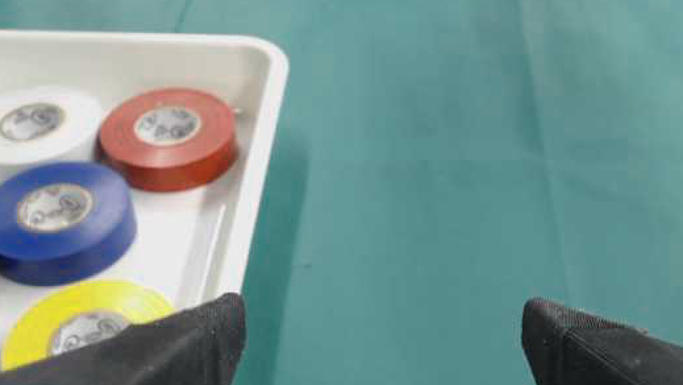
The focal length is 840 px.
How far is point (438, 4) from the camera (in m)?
0.615
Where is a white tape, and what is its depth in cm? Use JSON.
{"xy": [20, 131], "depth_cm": 48.4}
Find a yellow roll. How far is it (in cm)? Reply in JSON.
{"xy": [87, 313], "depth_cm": 37.7}
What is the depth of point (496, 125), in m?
0.509
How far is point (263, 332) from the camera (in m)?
0.392
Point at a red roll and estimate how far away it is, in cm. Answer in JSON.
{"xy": [169, 137], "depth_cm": 46.7}
